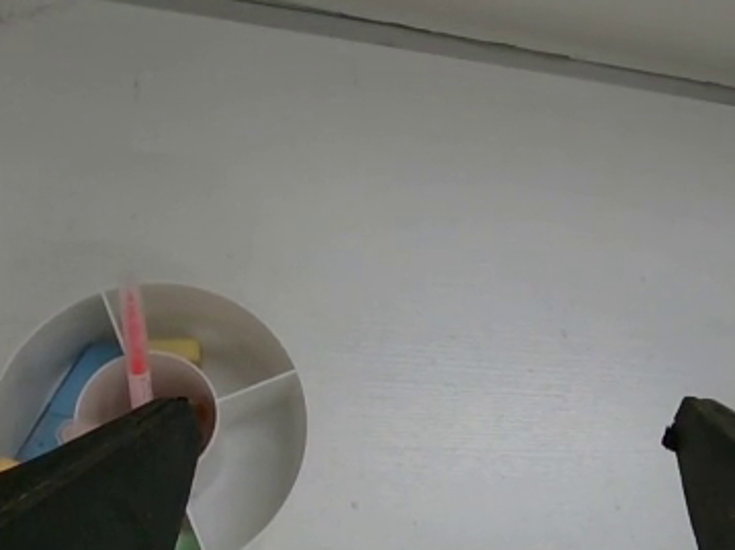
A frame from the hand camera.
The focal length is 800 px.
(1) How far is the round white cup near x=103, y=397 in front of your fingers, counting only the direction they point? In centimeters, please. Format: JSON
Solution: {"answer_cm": 12.2}
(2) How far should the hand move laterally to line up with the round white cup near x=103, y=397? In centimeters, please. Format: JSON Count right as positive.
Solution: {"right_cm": -15.9}
